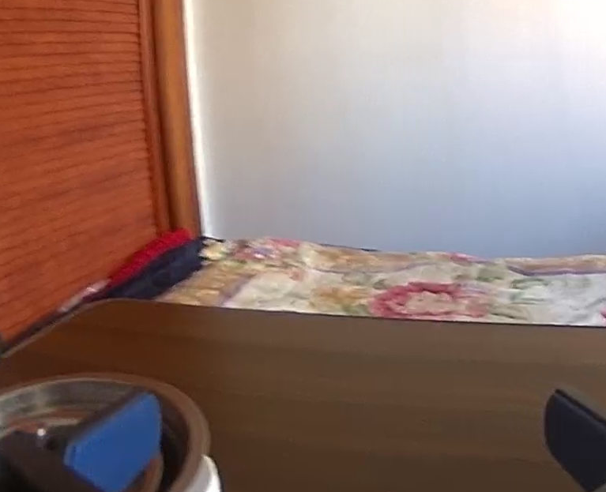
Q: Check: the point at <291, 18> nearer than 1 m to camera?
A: No
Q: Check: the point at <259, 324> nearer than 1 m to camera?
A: Yes
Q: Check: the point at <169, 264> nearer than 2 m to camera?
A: Yes
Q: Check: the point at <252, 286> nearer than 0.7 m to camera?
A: No
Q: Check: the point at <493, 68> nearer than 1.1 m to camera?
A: No
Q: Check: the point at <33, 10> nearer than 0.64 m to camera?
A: No
